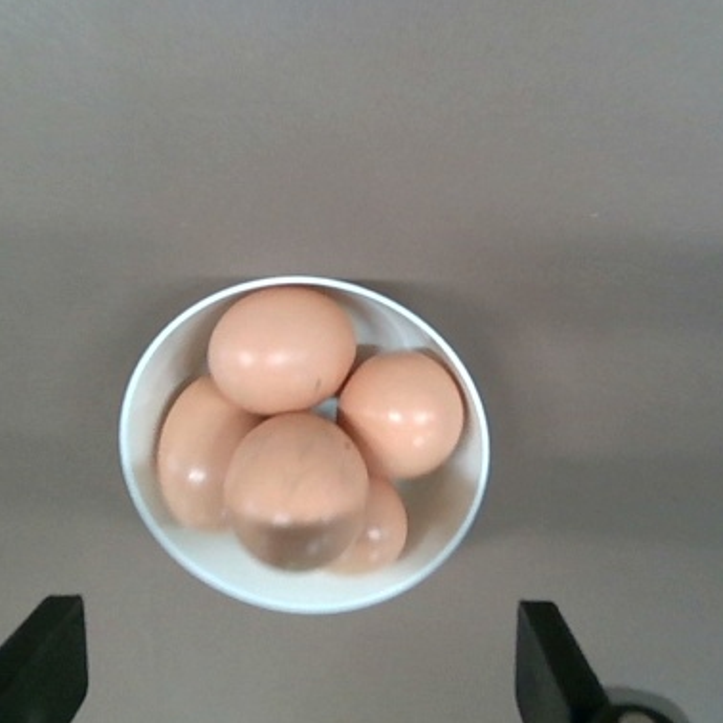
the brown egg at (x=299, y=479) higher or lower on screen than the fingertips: Higher.
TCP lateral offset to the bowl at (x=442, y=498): 42 millimetres right.
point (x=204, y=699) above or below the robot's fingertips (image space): Below.
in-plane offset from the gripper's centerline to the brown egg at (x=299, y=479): 5 millimetres left, 15 millimetres up.
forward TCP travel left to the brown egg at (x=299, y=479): 54 millimetres.
